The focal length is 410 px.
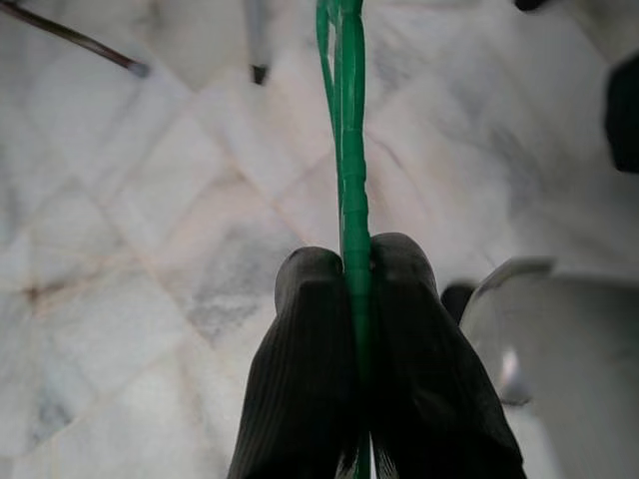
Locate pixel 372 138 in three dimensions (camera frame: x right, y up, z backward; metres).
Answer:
(0.084, 0.164, -0.667)

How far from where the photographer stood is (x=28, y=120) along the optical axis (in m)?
0.873

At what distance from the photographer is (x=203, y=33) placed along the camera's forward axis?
79.7 cm

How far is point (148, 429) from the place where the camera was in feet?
2.340

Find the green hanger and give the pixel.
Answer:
(347, 139)

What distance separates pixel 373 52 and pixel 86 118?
60.1cm

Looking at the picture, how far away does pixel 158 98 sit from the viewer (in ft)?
2.635

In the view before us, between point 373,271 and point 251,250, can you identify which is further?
point 251,250

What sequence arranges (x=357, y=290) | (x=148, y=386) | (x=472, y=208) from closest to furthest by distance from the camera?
1. (x=357, y=290)
2. (x=472, y=208)
3. (x=148, y=386)

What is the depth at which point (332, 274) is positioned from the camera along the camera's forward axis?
3.08 inches

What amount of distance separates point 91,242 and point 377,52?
25.35 inches

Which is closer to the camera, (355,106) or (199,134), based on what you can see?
(355,106)

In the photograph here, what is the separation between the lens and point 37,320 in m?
0.804

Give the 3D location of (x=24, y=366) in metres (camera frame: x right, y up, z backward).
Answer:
(-0.583, -0.253, -0.796)

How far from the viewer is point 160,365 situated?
28.28 inches

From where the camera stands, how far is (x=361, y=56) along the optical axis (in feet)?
0.288

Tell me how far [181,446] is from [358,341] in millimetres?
754

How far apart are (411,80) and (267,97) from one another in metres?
0.251
